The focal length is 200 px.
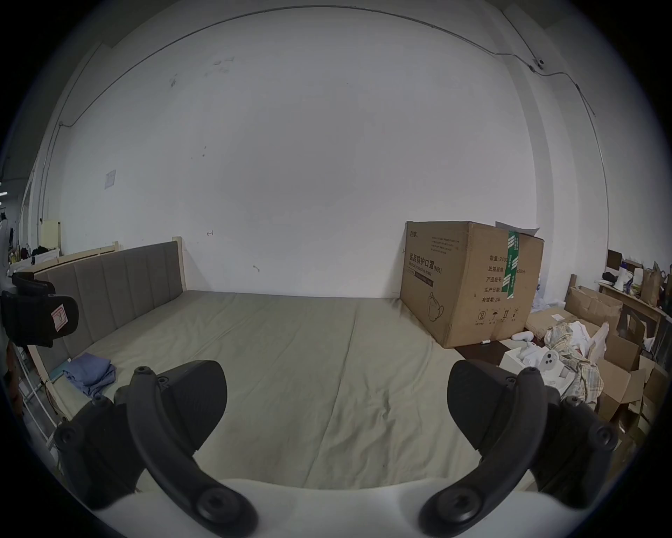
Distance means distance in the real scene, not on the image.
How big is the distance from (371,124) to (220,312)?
139.1 centimetres

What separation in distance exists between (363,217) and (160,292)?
1.326 m

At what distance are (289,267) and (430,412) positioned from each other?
3.403 ft

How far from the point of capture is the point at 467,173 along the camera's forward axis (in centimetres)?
107.4

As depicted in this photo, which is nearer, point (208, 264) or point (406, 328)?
point (406, 328)

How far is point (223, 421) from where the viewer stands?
0.324 m

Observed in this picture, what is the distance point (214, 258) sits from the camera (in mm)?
1156

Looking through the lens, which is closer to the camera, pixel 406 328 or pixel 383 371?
pixel 383 371

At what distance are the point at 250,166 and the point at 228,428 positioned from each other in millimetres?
1277

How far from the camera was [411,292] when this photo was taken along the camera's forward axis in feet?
3.541

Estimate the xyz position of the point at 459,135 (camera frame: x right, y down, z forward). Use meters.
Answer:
(0.866, -0.941, 1.008)

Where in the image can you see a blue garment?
[89,372]

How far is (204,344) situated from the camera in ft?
2.004

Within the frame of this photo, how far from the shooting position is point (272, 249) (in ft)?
3.842

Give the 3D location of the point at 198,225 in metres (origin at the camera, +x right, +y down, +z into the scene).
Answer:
(-0.914, -0.293, 1.103)

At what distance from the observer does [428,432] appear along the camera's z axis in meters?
0.323

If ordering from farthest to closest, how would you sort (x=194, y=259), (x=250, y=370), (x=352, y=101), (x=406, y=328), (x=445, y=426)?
(x=194, y=259) > (x=352, y=101) > (x=406, y=328) > (x=250, y=370) > (x=445, y=426)

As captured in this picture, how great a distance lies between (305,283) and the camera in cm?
121.9
